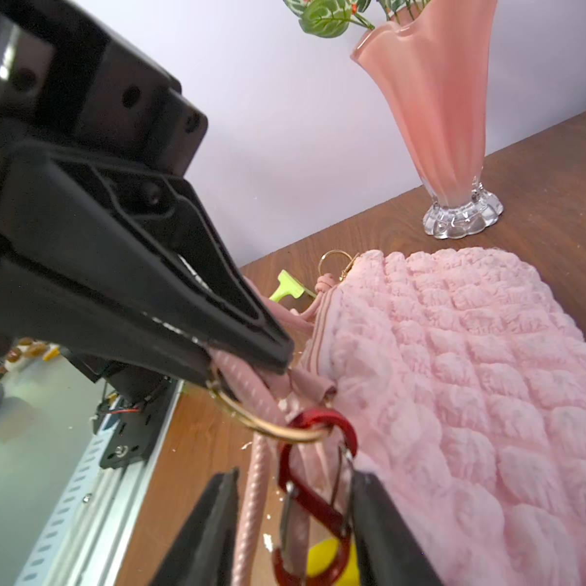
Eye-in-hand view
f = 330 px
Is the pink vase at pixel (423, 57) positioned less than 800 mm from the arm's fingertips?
yes
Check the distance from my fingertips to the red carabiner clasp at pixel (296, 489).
approx. 11 mm
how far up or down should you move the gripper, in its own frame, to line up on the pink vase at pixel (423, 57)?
up by 137 mm
